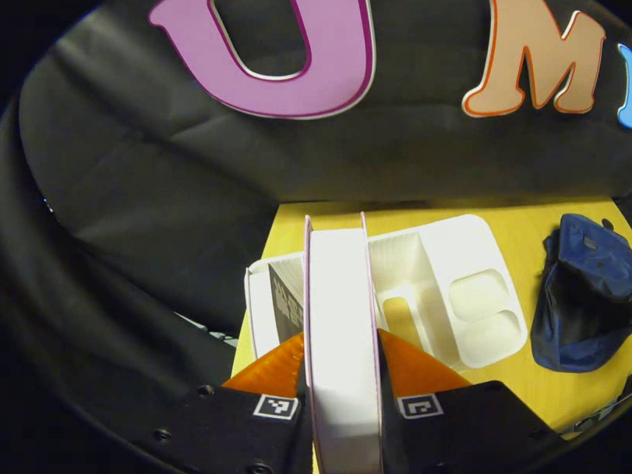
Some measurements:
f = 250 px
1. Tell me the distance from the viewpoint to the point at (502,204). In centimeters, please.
48.2
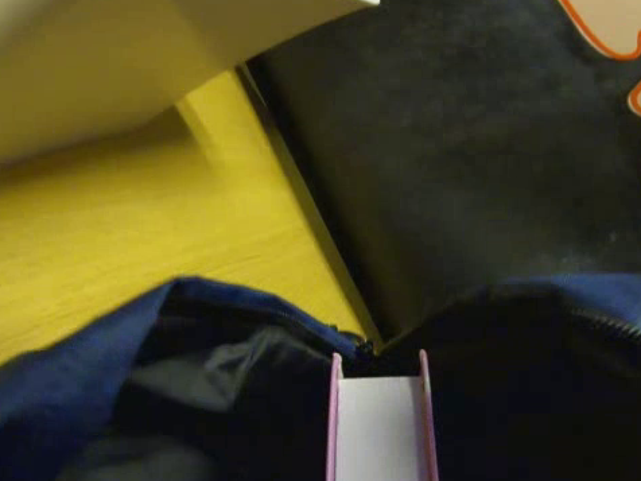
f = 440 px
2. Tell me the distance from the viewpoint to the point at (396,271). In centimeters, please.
40.4
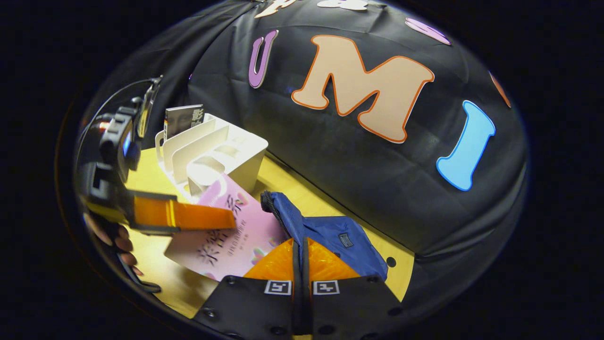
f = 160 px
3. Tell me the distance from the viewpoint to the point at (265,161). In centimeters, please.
68.0
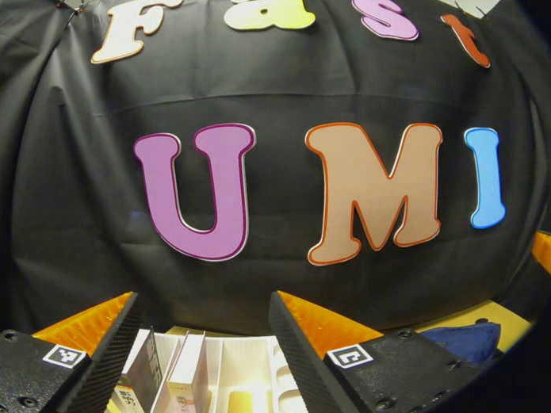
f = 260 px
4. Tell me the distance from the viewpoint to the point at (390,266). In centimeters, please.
51.3
